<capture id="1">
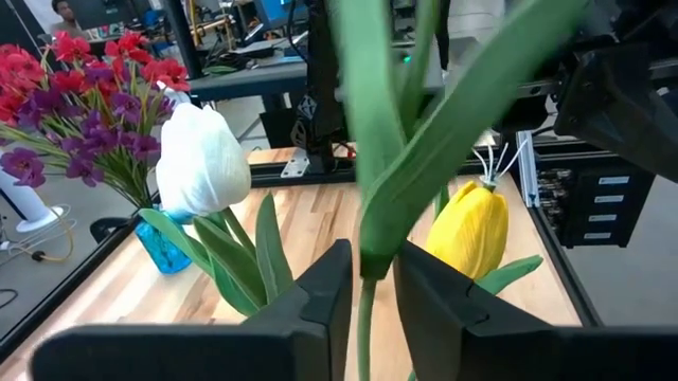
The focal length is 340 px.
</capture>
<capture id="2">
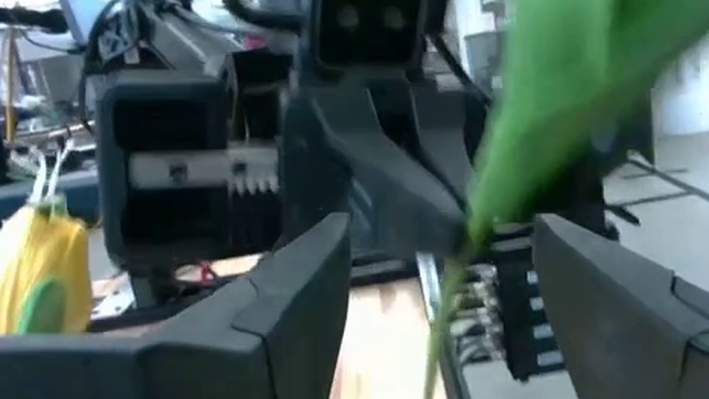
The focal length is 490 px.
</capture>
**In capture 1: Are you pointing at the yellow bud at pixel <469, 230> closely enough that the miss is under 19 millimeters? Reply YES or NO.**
NO

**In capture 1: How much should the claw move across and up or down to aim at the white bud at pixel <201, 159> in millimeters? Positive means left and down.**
68, -21

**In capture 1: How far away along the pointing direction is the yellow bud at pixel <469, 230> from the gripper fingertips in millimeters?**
33

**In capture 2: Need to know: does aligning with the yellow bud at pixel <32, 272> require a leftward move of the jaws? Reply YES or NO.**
YES

